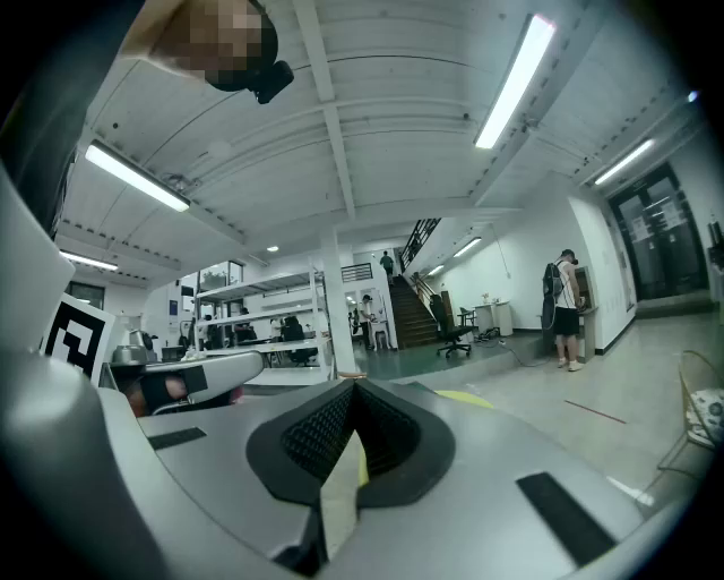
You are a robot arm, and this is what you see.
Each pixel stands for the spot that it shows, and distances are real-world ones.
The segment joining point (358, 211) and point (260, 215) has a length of 1.36 metres.
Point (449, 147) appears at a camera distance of 1.34 metres.
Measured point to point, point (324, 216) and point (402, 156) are 1.31 metres apart.
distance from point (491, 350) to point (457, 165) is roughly 2.70 metres
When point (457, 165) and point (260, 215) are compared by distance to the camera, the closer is point (457, 165).
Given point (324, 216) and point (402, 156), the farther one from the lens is point (324, 216).
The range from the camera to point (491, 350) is 2.26 metres.
